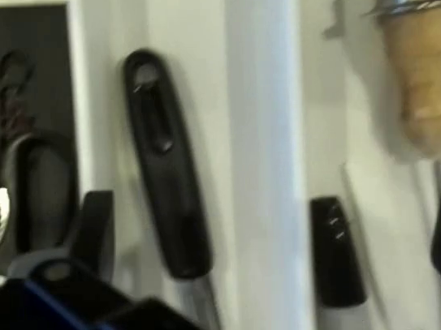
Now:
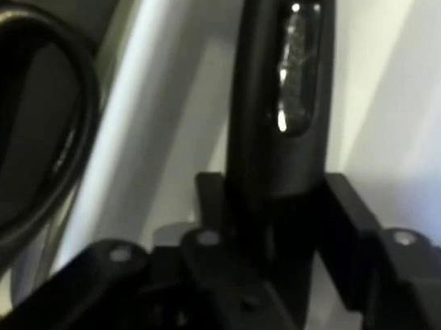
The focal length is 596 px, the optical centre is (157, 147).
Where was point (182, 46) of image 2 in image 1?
[115, 122]
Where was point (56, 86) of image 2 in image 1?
[56, 166]
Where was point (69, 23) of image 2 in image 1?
[52, 132]
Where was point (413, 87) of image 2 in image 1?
[246, 96]
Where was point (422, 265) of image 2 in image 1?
on the gripper
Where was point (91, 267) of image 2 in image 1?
on the gripper
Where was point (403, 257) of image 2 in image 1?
on the gripper
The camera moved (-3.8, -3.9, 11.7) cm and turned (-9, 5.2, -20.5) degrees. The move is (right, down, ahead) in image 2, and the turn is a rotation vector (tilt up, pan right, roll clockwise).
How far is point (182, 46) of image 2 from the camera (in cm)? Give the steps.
Match in image 1: (115, 122)
Lens distortion: small
Without the rotation = (115, 122) rotated by (9, -5.2, 20.5) degrees = (89, 5)
Parallax in x = 89 - 182 = -93 px
Pixels from centre = 89 - 157 = -68 px
Depth = (focal length × move right - pixels from centre × move ahead) / parallax = (596 × (-3.8) - (-68) × 11.7) / (-93) = (-2264.8 - (-795.6)) / (-93) = -1469.2 / (-93) = 15.8 cm
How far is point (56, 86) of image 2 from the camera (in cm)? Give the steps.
Match in image 1: (56, 166)
Lens distortion: small
Without the rotation = (56, 166) rotated by (9, -5.2, 20.5) degrees = (15, 26)
Parallax in y = 26 - 86 = -60 px
Pixels from centre = 26 - 147 = -121 px
Depth = (focal length × move down - pixels from centre × move ahead) / parallax = (596 × (-3.9) - (-121) × 11.7) / (-60) = (-2324.4 - (-1415.7)) / (-60) = -908.7 / (-60) = 15.1 cm
